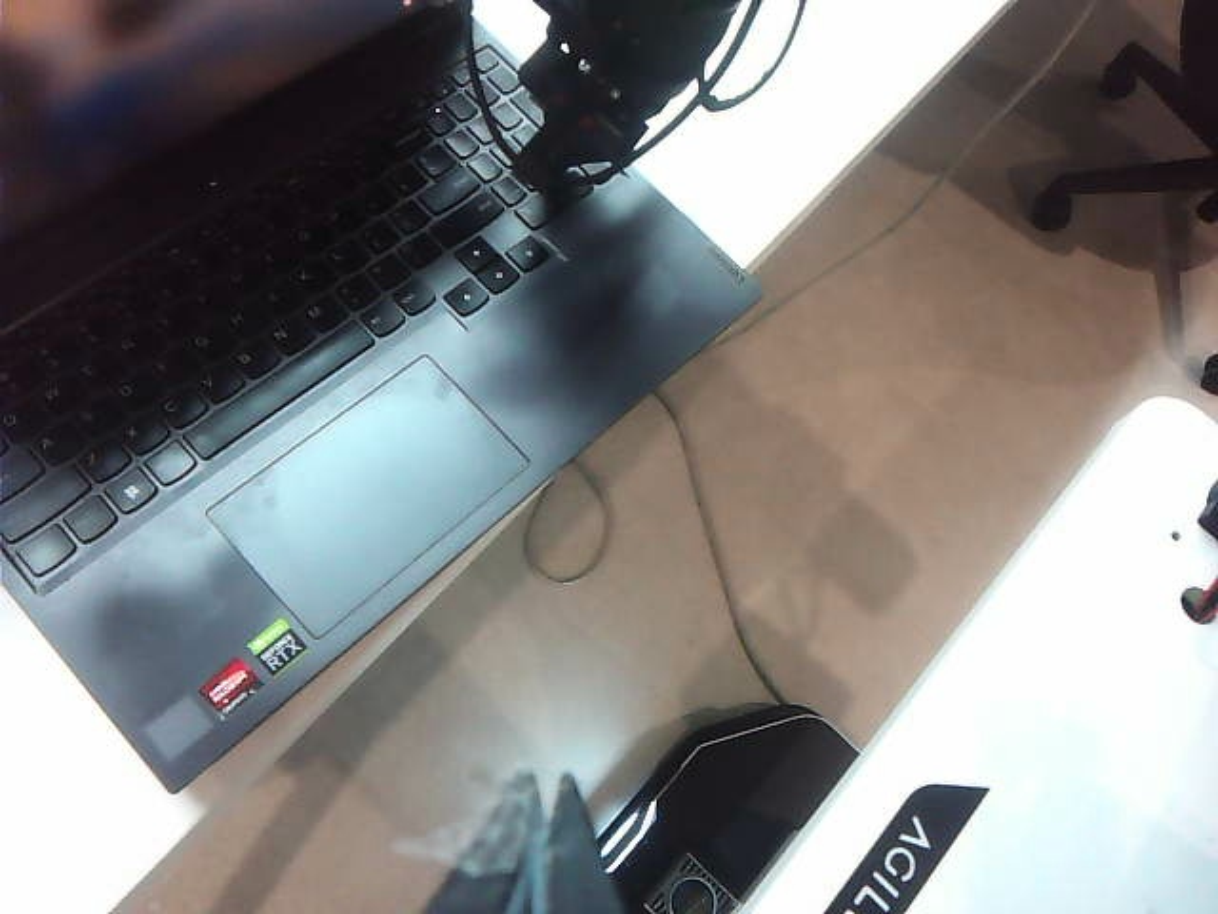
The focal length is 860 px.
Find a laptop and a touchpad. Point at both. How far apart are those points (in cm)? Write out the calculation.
Laptop: at (307, 341), depth ≈ 41.2 cm
Touchpad: at (332, 522), depth ≈ 38.3 cm
Offset in the image plane ≈ 8.7 cm
Depth offset = 41.2 - 38.3 = 2.9 cm
Total distance = sqrt(offset in the image plane^2 + depth offset^2) = sqrt(8.7^2 + 2.9^2) = 9.2 cm
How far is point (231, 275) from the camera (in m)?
0.420
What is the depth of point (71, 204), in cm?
39.8
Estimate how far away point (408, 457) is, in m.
0.399
